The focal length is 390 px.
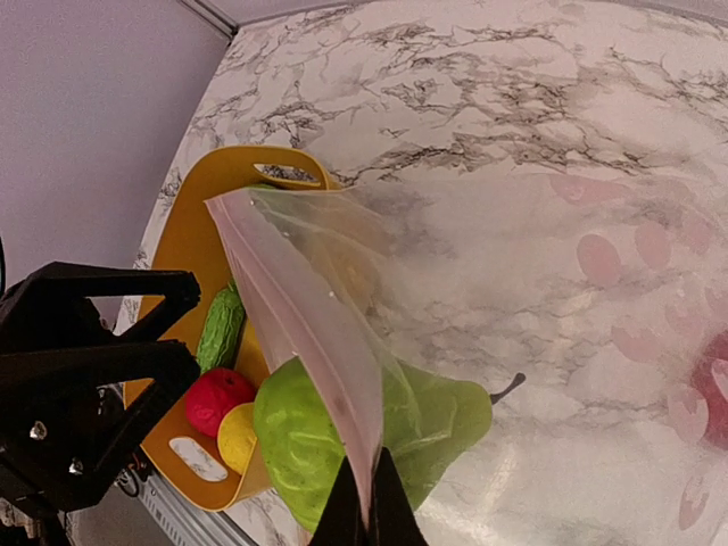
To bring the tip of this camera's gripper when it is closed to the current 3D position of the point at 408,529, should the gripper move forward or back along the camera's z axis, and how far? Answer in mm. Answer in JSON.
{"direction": "back", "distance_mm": 34}

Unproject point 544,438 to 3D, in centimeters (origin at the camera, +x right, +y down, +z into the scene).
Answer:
(14.6, 13.0, 25.9)

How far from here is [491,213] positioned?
322 mm

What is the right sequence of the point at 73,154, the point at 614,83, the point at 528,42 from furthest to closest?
the point at 73,154
the point at 528,42
the point at 614,83

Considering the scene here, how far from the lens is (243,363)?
0.43m

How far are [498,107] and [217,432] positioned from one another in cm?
42.2

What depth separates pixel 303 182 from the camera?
370mm

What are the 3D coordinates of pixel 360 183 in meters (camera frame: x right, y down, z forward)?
(0.005, -0.089, 0.402)

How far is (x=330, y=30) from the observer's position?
0.49 m

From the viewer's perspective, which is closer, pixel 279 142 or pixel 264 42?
pixel 279 142

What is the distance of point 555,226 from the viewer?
11.42 inches

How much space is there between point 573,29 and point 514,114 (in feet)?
0.42

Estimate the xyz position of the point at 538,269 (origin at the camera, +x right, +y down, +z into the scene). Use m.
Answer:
(0.147, 0.000, 0.291)

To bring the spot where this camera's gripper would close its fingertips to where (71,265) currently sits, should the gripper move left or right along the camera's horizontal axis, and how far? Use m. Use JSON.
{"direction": "left", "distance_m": 0.135}

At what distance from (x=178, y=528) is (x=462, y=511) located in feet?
1.38

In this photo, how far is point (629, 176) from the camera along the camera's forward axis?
262 millimetres

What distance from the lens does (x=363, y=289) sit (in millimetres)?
354

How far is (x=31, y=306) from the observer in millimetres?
131

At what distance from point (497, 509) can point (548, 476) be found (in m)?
0.05

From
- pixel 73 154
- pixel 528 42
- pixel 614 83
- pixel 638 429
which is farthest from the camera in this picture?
pixel 73 154

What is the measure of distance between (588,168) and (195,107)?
0.72m

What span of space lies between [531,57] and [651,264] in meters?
0.23

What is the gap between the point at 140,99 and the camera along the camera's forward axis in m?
0.61

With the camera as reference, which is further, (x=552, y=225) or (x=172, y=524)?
(x=172, y=524)

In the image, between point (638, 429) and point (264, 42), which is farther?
point (264, 42)

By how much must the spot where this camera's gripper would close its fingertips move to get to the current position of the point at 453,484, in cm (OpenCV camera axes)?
(8.0, 12.6, 19.2)

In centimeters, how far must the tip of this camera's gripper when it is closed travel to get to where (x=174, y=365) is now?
6.9
